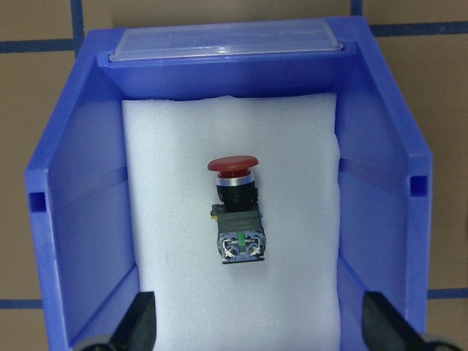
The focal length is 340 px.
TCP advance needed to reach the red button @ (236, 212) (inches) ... 3.6
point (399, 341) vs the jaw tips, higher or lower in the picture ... lower
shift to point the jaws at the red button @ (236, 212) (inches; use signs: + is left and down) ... (+0.5, -0.8)
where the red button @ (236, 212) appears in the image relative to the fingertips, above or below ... above
